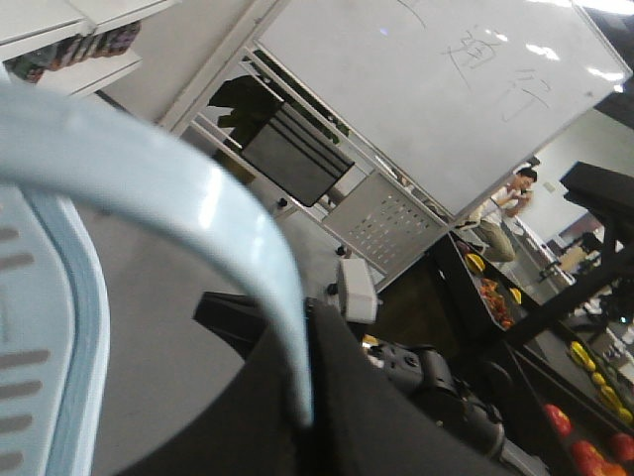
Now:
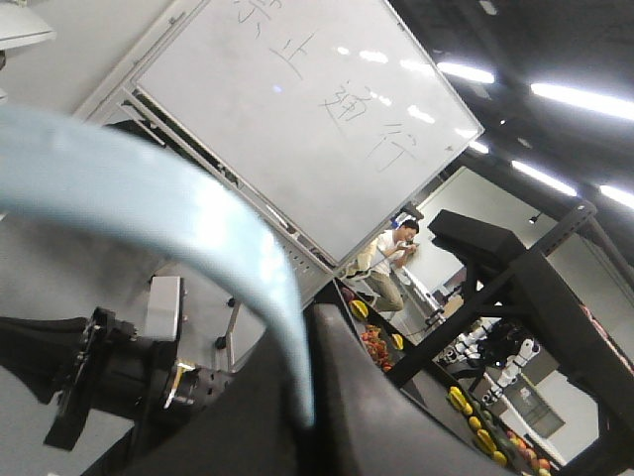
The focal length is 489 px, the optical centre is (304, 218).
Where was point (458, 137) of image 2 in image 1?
[601, 81]
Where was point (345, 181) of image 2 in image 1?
[466, 133]
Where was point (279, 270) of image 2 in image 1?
moved
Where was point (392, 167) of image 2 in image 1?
[521, 116]
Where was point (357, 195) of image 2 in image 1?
[478, 147]
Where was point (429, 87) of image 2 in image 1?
[570, 27]
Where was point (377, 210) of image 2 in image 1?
[501, 162]
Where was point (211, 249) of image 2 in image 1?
moved
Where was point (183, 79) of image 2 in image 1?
[302, 34]
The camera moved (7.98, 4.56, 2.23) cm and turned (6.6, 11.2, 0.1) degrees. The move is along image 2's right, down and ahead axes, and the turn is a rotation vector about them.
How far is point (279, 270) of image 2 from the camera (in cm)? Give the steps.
In image 1: it moved, so can't triangulate
Depth ≈ 8.4 cm
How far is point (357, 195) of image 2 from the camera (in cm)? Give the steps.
In image 1: (478, 147)
Lens distortion: small
Without the rotation = (478, 147) rotated by (-6.6, -11.2, -0.1) degrees = (375, 206)
Parallax in x = 375 - 357 = 18 px
Pixels from centre = 375 - 304 = 71 px
Depth = (focal length · move right - pixels from centre · move ahead) / parallax = (489 · 7.98 - 71 · 2.23) / 18 = (3902.22 - 158.33) / 18 = 3743.89 / 18 = 208.0 cm
